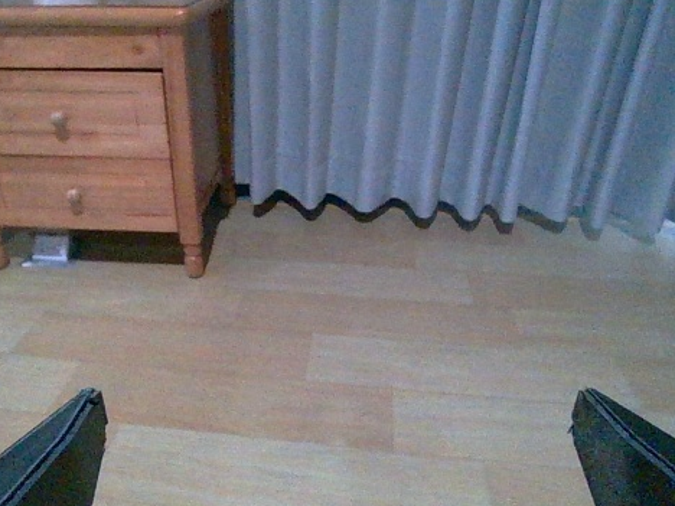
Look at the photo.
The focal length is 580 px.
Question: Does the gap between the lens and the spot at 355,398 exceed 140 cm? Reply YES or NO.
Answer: NO

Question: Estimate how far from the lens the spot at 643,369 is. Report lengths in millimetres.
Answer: About 943 mm from the camera.

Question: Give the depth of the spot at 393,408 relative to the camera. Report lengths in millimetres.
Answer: Its depth is about 844 mm.

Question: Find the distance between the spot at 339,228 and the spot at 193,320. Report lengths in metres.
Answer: Around 0.447 m, point to point.

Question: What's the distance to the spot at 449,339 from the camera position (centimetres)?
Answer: It's about 99.5 cm away.

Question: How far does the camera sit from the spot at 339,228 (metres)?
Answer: Somewhere near 1.324 m.

